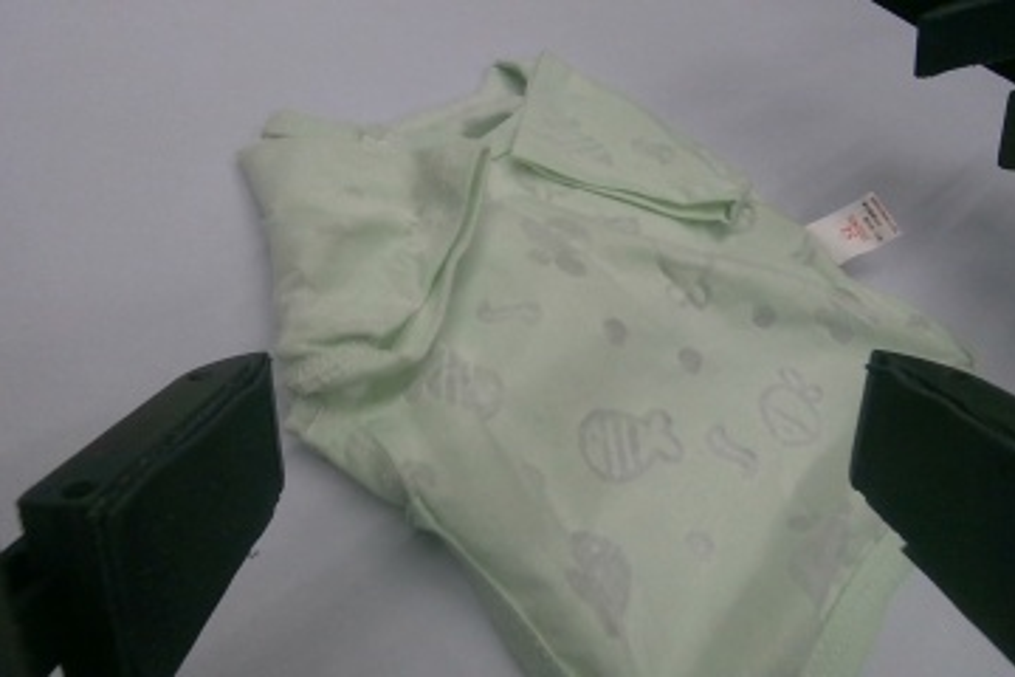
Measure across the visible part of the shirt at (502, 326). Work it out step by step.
True size ≈ 23.5 cm
Edge pixels: (254, 141), (880, 608)
Size in the image = √((880 - 254)² + (608 - 141)²) = 781 px
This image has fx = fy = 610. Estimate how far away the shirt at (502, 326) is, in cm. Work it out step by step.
Depth = focal length · true size / size in the image = 610 · 23.5 / 781 = 18.4 cm
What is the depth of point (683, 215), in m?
0.245
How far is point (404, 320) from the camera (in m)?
0.177
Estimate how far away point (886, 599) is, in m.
0.165
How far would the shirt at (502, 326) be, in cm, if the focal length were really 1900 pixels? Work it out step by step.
Depth = focal length · true size / size in the image = 1900 · 23.5 / 781 = 57.2 cm
